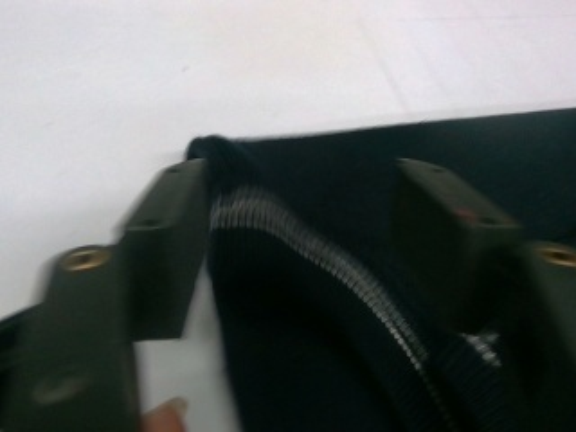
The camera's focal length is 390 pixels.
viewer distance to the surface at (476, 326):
84 millimetres
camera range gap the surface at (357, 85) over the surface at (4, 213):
69 millimetres
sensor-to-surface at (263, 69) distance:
204 millimetres
